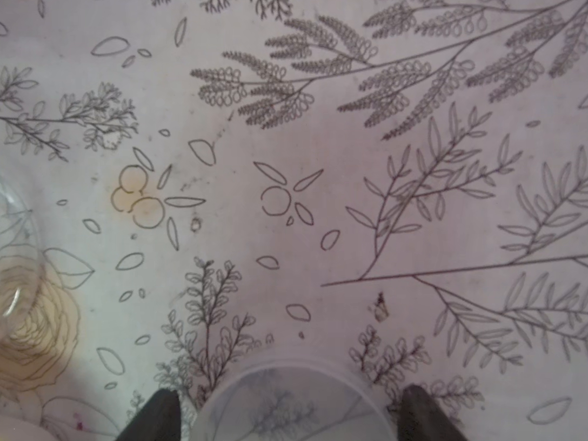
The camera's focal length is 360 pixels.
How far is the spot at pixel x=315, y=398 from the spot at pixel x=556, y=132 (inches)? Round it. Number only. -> 4
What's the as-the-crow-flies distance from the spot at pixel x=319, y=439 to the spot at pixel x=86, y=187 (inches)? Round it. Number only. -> 4
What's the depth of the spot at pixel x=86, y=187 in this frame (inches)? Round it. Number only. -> 4
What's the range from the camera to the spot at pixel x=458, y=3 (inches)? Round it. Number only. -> 4
